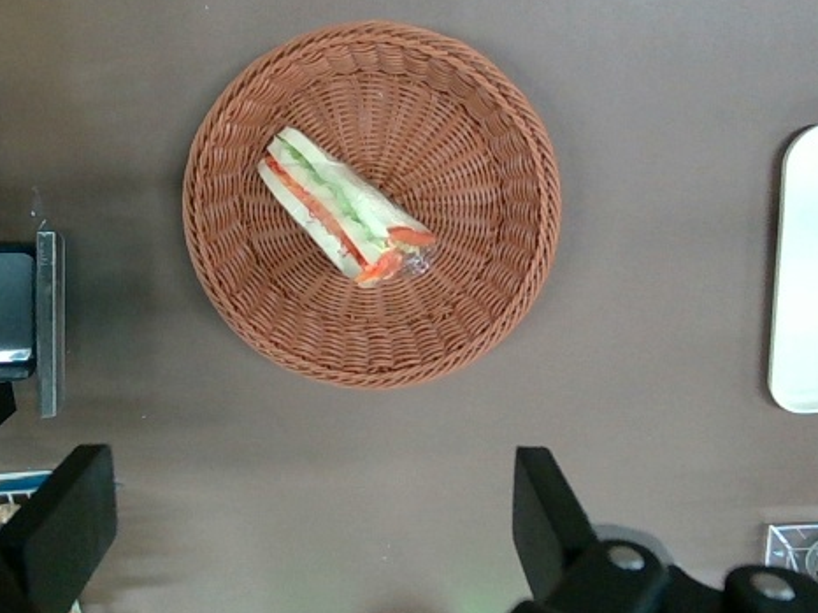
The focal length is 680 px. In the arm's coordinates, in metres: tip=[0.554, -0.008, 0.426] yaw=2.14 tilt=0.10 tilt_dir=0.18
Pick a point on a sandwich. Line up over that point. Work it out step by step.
Sandwich: at (343, 211)
Spot straight below the gripper: (367, 194)
Gap right in the image ≈ -0.017 m
Gap up in the image ≈ -0.010 m
Image right, in the arm's axes = (cos(yaw), sin(yaw)) = (cos(2.14), sin(2.14)) = (-0.539, 0.842)
Image up, in the arm's axes = (-sin(yaw), cos(yaw)) = (-0.842, -0.539)
Move = gap right × image right + gap up × image up = -0.017 × (-0.539, 0.842) + (-0.010) × (-0.842, -0.539) = (0.018, -0.009) m
Target = tip + move = (0.554, -0.008) + (0.018, -0.009) = (0.572, -0.017) m
Distance to move = √(0.018² + (-0.009)²) = 0.02012 m
Lined up to begin with (within 0.02 m)? 0.02012 ≥ 0.02, so no
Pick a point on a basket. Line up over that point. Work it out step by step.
Basket: at (487, 125)
Spot straight below the gripper: (367, 194)
Gap right in the image ≈ 0.092 m
Gap up in the image ≈ 0.042 m
Image right, in the arm's axes = (cos(yaw), sin(yaw)) = (cos(2.14), sin(2.14)) = (-0.539, 0.842)
Image up, in the arm's axes = (-sin(yaw), cos(yaw)) = (-0.842, -0.539)
Move = gap right × image right + gap up × image up = 0.092 × (-0.539, 0.842) + 0.042 × (-0.842, -0.539) = (-0.085, 0.055) m
Target = tip + move = (0.554, -0.008) + (-0.085, 0.055) = (0.469, 0.047) m
Distance to move = √((-0.085)² + 0.055²) = 0.101 m
Lined up to begin with (within 0.02 m)? 0.101 ≥ 0.02, so no
